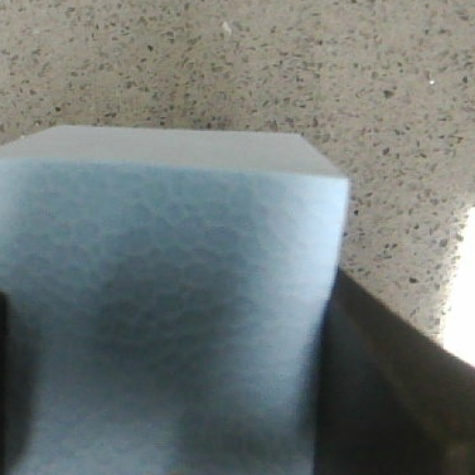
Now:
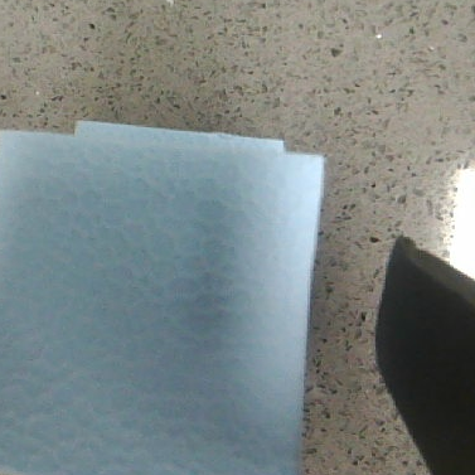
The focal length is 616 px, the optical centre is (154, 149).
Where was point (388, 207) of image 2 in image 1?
[429, 249]
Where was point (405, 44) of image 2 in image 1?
[457, 92]
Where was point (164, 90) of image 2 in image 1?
[215, 116]
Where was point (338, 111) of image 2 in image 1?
[386, 151]
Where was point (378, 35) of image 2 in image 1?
[431, 81]
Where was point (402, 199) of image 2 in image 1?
[443, 243]
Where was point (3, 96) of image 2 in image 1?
[57, 108]
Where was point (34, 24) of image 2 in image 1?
[94, 41]
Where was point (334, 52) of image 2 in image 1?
[387, 93]
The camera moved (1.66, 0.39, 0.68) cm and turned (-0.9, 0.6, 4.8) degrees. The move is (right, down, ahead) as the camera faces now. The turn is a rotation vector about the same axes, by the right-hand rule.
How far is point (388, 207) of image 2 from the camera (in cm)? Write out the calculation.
Same point in image 1: (429, 249)
Lens distortion: small
Without the rotation = (429, 249) rotated by (0.9, -0.6, -4.8) degrees = (428, 216)
Shift in x = 428 - 388 = 40 px
Pixels from centre = 428 - 154 = 274 px
Depth = (focal length * move right - pixels from centre * move ahead) / shift = (616 * 1.66 - 274 * 0.68) / 40 = (1022.56 - 186.32) / 40 = 836.24 / 40 = 20.9 cm
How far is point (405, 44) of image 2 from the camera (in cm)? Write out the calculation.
Same point in image 1: (457, 92)
Lens distortion: small
Without the rotation = (457, 92) rotated by (0.9, -0.6, -4.8) degrees = (443, 58)
Shift in x = 443 - 405 = 38 px
Pixels from centre = 443 - 154 = 289 px
Depth = (focal length * move right - pixels from centre * move ahead) / shift = (616 * 1.66 - 289 * 0.68) / 38 = (1022.56 - 196.52) / 38 = 826.04 / 38 = 21.7 cm
